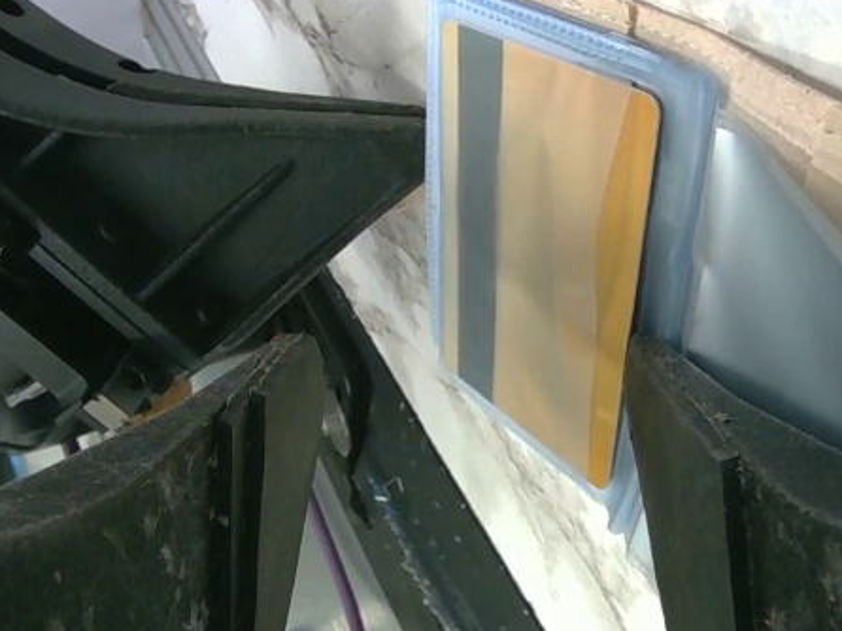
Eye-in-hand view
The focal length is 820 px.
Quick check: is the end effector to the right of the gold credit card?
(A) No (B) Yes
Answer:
(A) No
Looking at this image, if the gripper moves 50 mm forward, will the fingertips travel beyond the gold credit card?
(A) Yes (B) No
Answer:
(A) Yes
